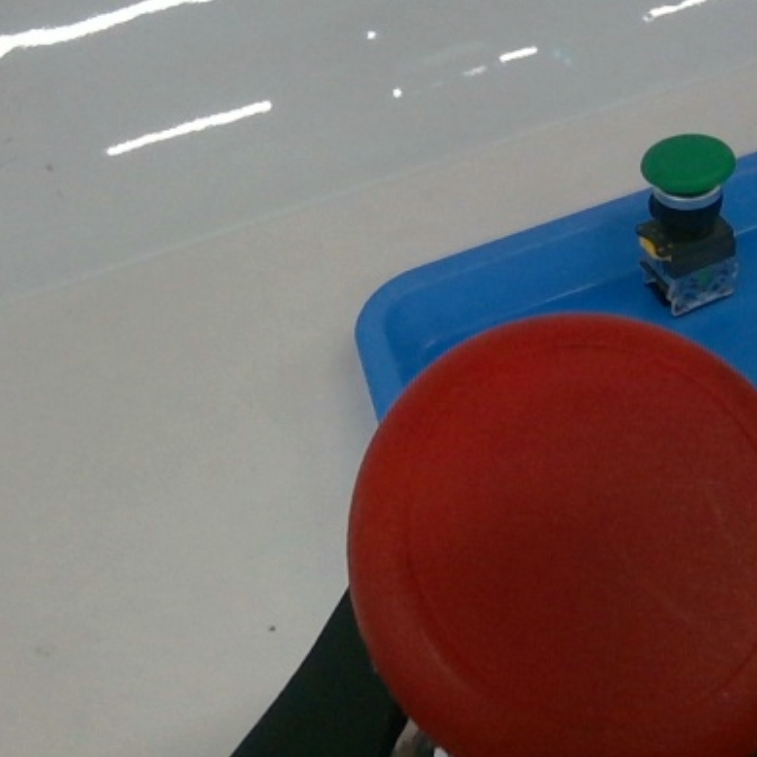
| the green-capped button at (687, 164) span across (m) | 0.037 |
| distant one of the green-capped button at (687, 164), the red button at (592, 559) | green-capped button |
